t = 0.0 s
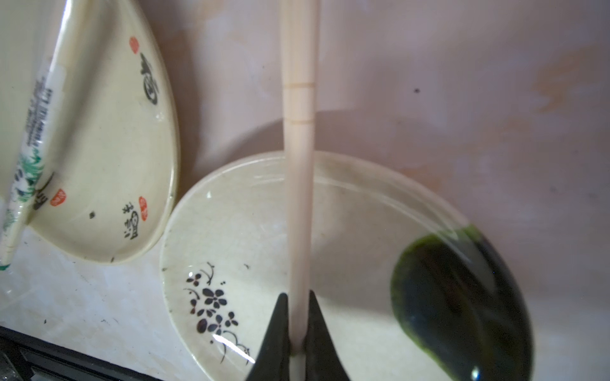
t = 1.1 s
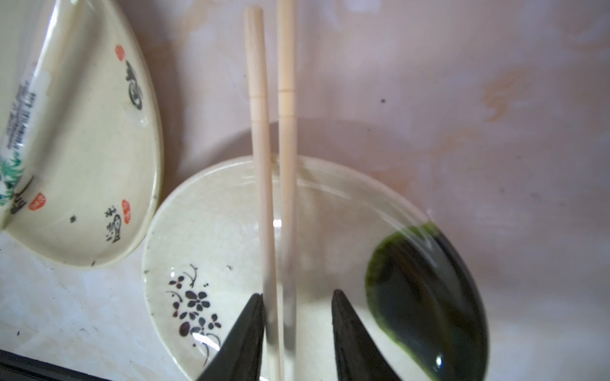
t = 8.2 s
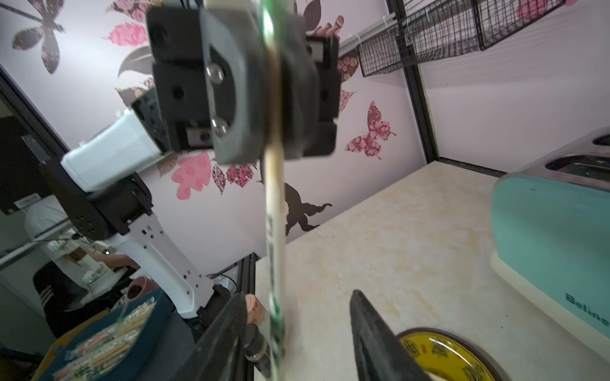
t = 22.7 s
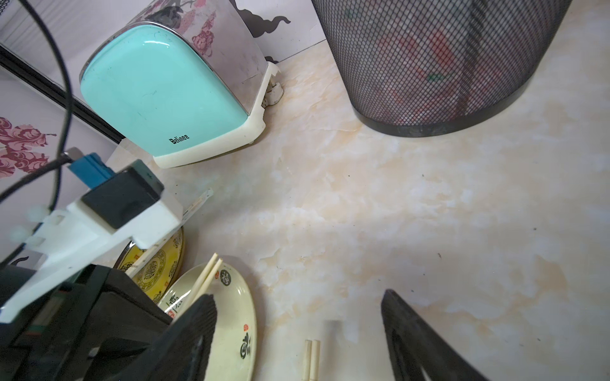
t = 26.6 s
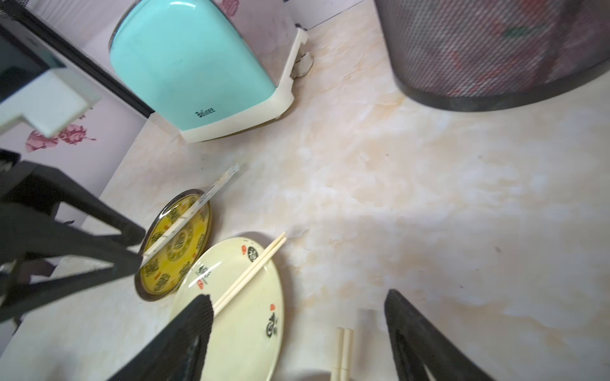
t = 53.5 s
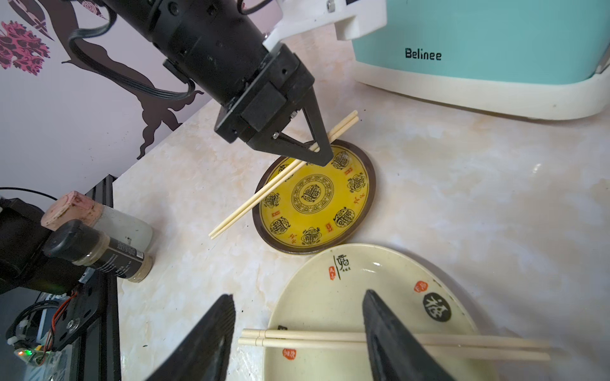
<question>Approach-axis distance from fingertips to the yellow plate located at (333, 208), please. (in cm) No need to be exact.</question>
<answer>14 cm</answer>
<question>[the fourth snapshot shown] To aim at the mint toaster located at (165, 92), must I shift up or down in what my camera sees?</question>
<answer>Up</answer>
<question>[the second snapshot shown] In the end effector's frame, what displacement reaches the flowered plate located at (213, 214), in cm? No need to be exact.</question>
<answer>Left 4 cm; up 3 cm; forward 2 cm</answer>
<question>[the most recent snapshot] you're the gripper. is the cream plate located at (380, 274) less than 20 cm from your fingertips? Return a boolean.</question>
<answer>True</answer>
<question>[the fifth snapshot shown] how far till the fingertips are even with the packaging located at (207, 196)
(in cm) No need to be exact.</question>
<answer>20 cm</answer>
